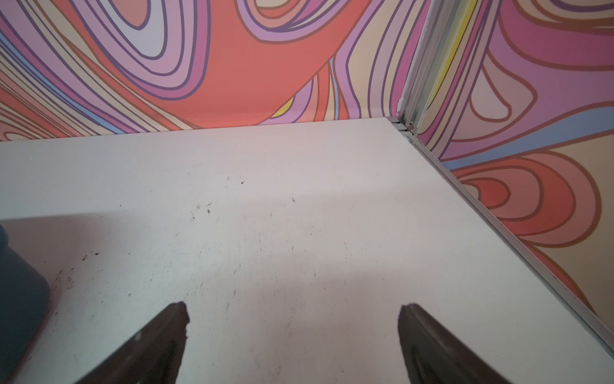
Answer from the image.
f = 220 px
viewer distance to point column 389, row 13 (cm)	35.6
Euclidean distance point column 321, row 273 to point column 389, row 13 (cm)	38.9
lens-to-point column 483, row 59 distance (cm)	30.5
lens-to-point column 485, row 268 distance (cm)	21.2
